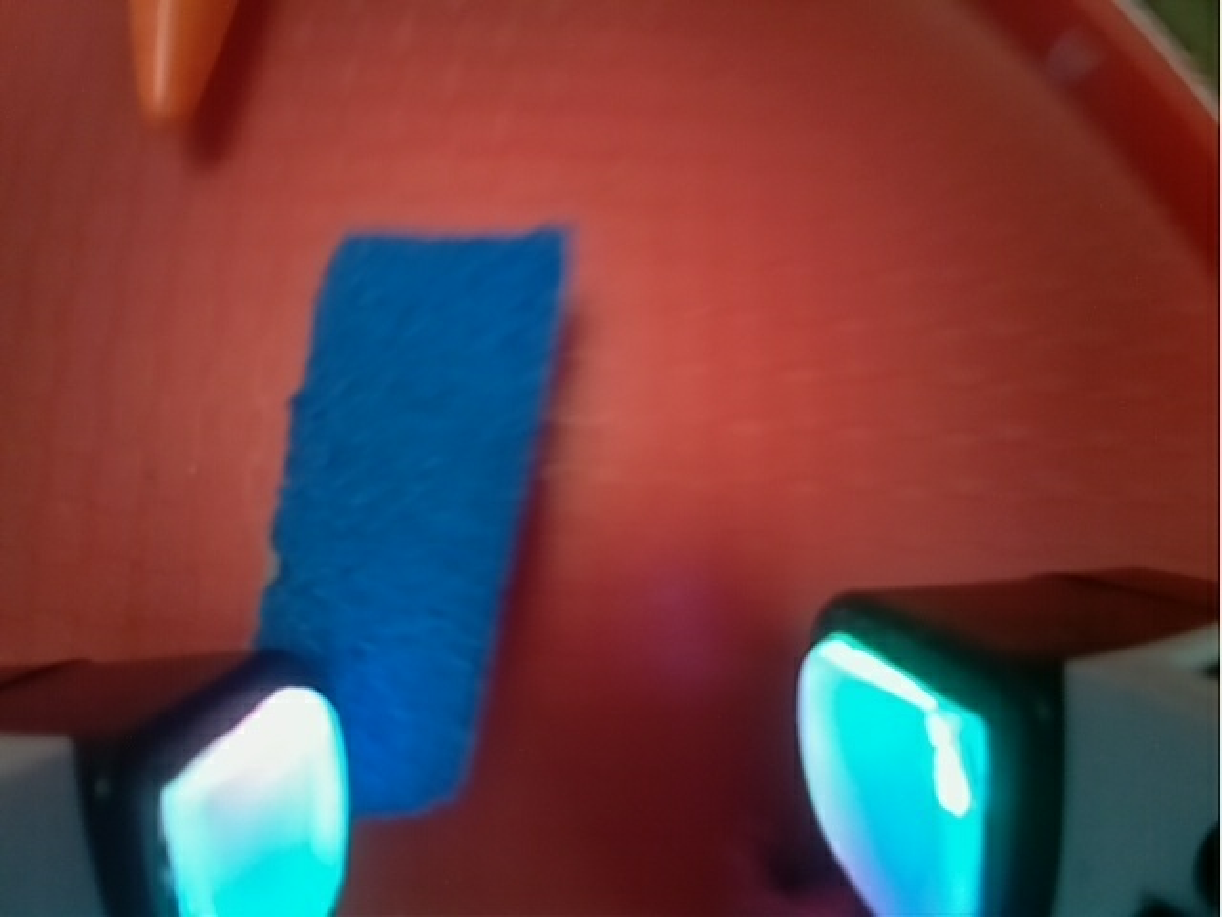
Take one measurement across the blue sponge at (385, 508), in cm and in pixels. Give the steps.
True span ≈ 3.4 cm
Edges: (284, 489), (516, 534)
Span in the image = sqrt((516 - 284)^2 + (534 - 489)^2) = 236 px
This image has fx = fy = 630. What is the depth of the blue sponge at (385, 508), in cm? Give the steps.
Distance from the camera = focal length * true span / span in the image = 630 * 3.4 / 236 = 9.1 cm
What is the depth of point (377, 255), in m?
0.092
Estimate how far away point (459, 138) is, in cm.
9.6
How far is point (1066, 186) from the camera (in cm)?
9.9
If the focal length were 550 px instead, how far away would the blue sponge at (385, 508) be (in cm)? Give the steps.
Distance from the camera = focal length * true span / span in the image = 550 * 3.4 / 236 = 7.9 cm
